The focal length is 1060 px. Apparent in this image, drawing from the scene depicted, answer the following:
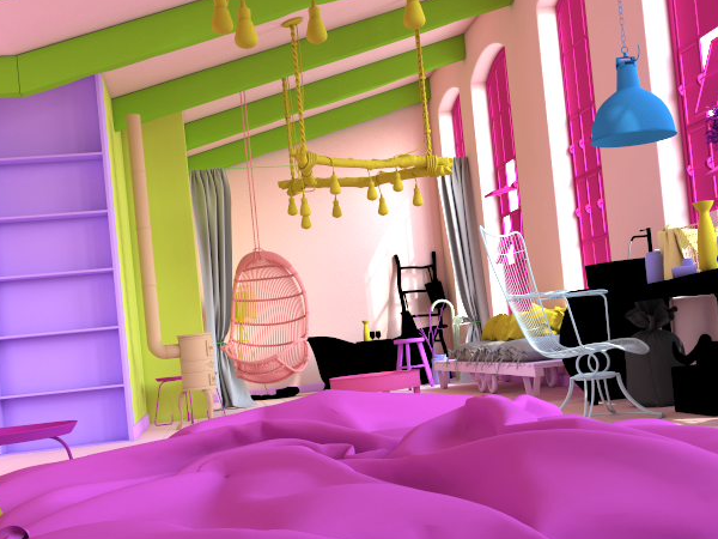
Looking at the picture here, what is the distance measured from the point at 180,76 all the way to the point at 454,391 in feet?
13.7

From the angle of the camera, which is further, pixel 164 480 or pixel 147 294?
pixel 147 294

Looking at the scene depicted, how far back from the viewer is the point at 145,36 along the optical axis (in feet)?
26.5

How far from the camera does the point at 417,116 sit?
582 inches

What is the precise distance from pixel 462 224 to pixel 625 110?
21.2ft

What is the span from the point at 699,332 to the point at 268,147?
323 inches

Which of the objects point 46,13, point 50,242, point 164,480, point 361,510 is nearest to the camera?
point 361,510

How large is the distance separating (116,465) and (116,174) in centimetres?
783

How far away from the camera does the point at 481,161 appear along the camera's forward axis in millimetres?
12532

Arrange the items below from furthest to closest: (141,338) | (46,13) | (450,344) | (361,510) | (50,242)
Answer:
(450,344)
(141,338)
(50,242)
(46,13)
(361,510)

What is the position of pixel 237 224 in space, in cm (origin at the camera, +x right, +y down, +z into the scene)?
(-161, -59, 1432)

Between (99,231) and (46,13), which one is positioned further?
(99,231)

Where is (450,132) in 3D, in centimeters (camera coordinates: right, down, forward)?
(124, -184, 1434)

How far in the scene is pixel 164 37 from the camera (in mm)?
8108

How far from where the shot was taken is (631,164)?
8093mm

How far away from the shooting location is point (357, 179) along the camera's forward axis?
1066cm

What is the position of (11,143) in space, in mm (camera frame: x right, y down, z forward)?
(-2829, -1025, 8903)

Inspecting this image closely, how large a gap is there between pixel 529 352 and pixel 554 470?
23.7 ft

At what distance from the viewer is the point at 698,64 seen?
7.33 metres

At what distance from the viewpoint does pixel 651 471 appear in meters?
1.51

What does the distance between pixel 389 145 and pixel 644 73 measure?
7.17 m

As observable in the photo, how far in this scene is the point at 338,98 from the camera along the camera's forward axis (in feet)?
40.7

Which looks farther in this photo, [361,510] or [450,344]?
[450,344]
